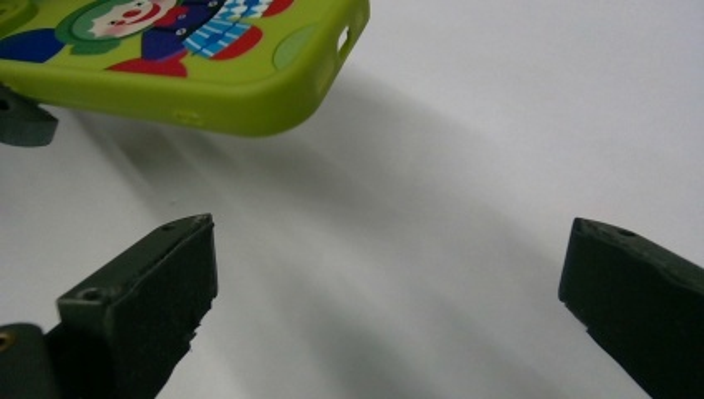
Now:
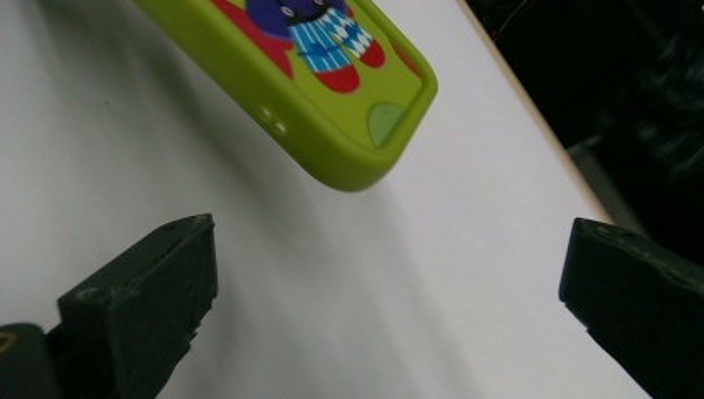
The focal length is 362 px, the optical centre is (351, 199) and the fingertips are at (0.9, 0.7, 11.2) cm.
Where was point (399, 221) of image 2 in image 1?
[474, 149]
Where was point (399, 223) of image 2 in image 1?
[474, 151]
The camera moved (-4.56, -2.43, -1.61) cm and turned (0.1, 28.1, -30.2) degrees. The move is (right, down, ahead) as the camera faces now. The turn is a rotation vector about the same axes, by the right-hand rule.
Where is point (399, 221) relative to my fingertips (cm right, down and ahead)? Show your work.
Same point in image 1: (474, 149)
Lens distortion: small
Without the rotation = (474, 149) rotated by (-0.1, -28.1, 30.2) degrees = (307, 172)
Disparity in x = 307 - 399 = -92 px
Pixels from centre = 307 - 351 = -44 px
Depth = (focal length · move right - pixels from centre · move ahead) / disparity = (362 · (-4.56) - (-44) · (-1.61)) / (-92) = (-1650.72 - 70.84) / (-92) = -1721.56 / (-92) = 18.7 cm
Right of the camera = (x - centre x) · depth / focal length = (399 - 351) · 18.7 / 362 = 2.5 cm
Down from the camera = (y - centre y) · depth / focal length = (221 - 199) · 18.7 / 362 = 1.1 cm
Offset = (right, down, depth) - fingertips = (2.5, 1.1, 18.7) - (0.9, 0.7, 11.2) = (1.6, 0.4, 7.5) cm
Would the fingertips close on that exact spot? no
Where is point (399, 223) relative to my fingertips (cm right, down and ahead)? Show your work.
Same point in image 1: (474, 151)
Lens distortion: small
Without the rotation = (474, 151) rotated by (-0.1, -28.1, 30.2) degrees = (306, 174)
Disparity in x = 306 - 399 = -93 px
Pixels from centre = 306 - 351 = -45 px
Depth = (focal length · move right - pixels from centre · move ahead) / disparity = (362 · (-4.56) - (-45) · (-1.61)) / (-93) = (-1650.72 - 72.45) / (-93) = -1723.17 / (-93) = 18.5 cm
Right of the camera = (x - centre x) · depth / focal length = (399 - 351) · 18.5 / 362 = 2.5 cm
Down from the camera = (y - centre y) · depth / focal length = (223 - 199) · 18.5 / 362 = 1.2 cm
Offset = (right, down, depth) - fingertips = (2.5, 1.2, 18.5) - (0.9, 0.7, 11.2) = (1.6, 0.5, 7.3) cm
Would the fingertips close on that exact spot? no
